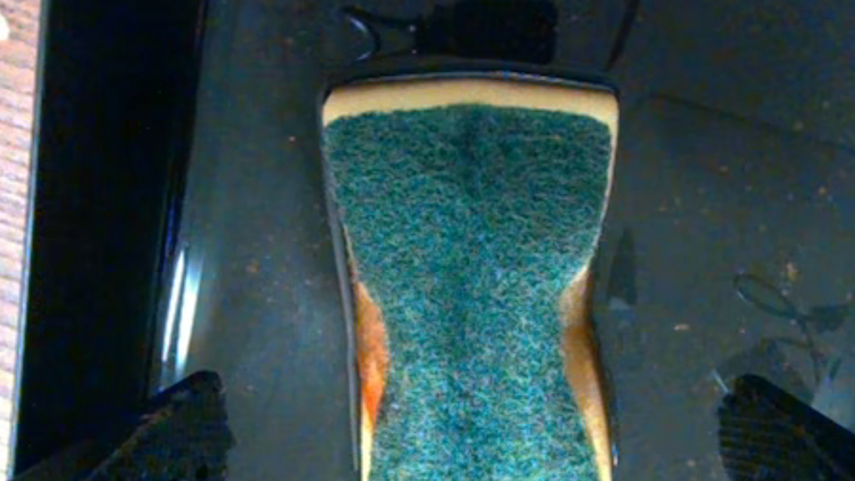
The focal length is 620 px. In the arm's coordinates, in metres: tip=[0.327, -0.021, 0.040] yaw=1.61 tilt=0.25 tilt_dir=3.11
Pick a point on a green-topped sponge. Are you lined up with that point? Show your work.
Green-topped sponge: pixel (468, 158)
Going straight down, the gripper lands at: (469, 358)
Offset right in the image ~ -0.001 m
Offset up in the image ~ 0.036 m
Image right, in the arm's axes = (cos(yaw), sin(yaw)) = (cos(1.61), sin(1.61)) = (-0.039, 0.999)
Image up, in the arm's axes = (-sin(yaw), cos(yaw)) = (-0.999, -0.039)
Move = offset right * image right + offset up * image up = -0.001 * (-0.039, 0.999) + 0.036 * (-0.999, -0.039) = (-0.036, -0.002) m
Goal = tip + move = (0.327, -0.021) + (-0.036, -0.002) = (0.291, -0.023) m
Distance to move = sqrt((-0.036)**2 + (-0.002)**2) = 0.036 m
Lined up (within 0.02 m)? 0.036 >= 0.02, so no
